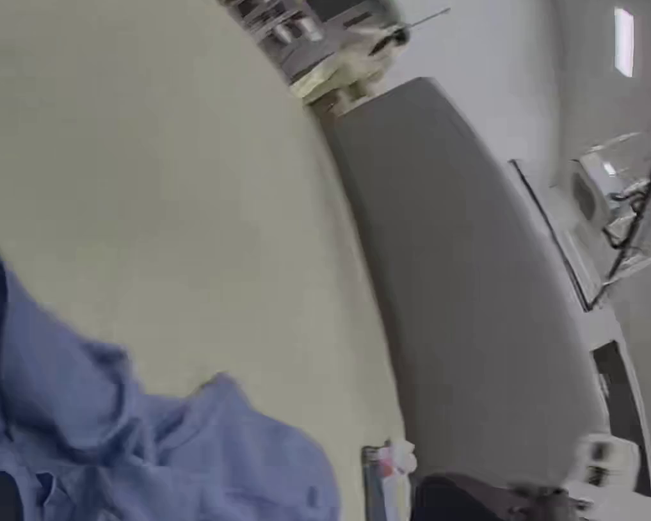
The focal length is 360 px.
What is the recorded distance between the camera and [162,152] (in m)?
0.326

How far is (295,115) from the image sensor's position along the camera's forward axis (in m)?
1.147

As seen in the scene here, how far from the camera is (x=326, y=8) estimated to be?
565.6 centimetres

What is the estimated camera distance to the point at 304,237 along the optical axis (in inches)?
25.43

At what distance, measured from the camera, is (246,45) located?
41.08 inches

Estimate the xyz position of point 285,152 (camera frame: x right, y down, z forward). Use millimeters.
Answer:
(-79, -236, 776)

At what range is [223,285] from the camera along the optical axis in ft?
1.112

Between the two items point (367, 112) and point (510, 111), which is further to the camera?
point (510, 111)

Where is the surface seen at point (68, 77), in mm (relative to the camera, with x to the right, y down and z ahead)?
(-201, -165, 230)

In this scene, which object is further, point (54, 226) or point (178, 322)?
point (178, 322)

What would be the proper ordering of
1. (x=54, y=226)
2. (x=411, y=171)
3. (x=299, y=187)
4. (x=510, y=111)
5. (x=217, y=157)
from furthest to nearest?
(x=510, y=111) → (x=411, y=171) → (x=299, y=187) → (x=217, y=157) → (x=54, y=226)

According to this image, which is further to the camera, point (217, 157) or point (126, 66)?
point (217, 157)

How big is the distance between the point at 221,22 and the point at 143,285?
3.197 feet

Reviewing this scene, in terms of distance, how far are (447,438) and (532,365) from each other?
0.898 ft

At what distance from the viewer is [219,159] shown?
0.445m

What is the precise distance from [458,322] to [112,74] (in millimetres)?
906

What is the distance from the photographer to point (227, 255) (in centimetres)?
36.9

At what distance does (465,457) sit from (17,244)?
0.932 metres

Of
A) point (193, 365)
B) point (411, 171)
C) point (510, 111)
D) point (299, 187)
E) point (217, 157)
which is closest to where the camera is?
point (193, 365)

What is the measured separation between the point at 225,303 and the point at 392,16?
6.923 metres

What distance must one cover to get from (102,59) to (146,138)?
0.101m

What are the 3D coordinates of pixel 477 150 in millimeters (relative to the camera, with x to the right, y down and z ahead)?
(509, -360, 1127)

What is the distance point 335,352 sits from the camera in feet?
1.901
